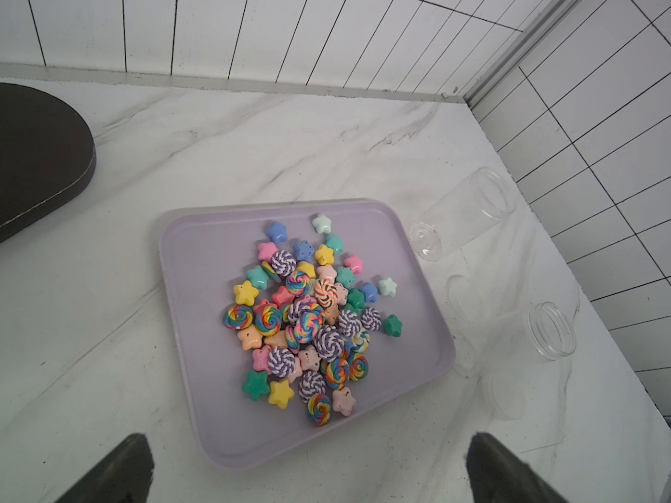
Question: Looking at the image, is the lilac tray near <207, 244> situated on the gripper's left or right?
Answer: left

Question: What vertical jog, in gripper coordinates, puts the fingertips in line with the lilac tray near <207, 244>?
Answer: 0.038 m down

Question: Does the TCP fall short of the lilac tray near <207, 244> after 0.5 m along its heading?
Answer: no

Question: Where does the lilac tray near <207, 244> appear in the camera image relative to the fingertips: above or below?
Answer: above

